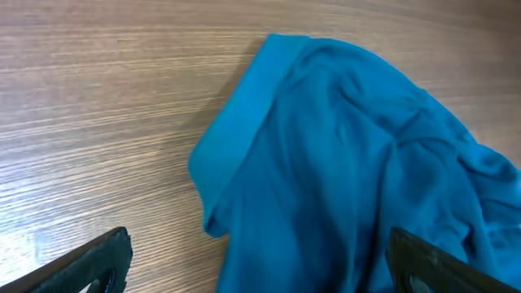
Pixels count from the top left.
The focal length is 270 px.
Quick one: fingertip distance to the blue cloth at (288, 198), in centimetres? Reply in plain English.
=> The Euclidean distance from the gripper fingertips to the blue cloth at (288, 198) is 12.9cm.
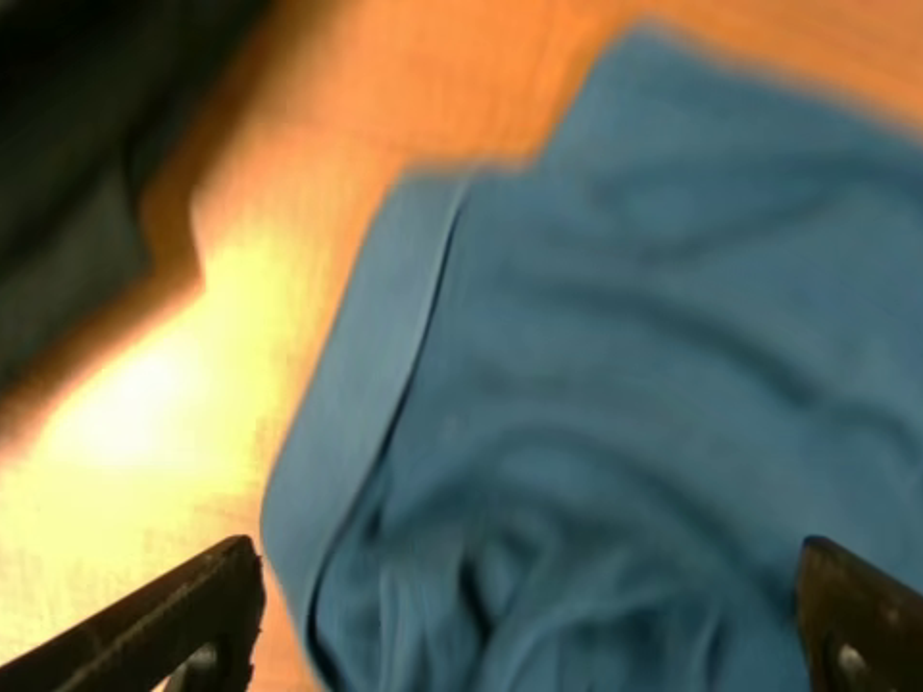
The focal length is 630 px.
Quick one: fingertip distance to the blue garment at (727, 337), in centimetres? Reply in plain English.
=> The Euclidean distance from the gripper fingertips to the blue garment at (727, 337) is 19.9cm.
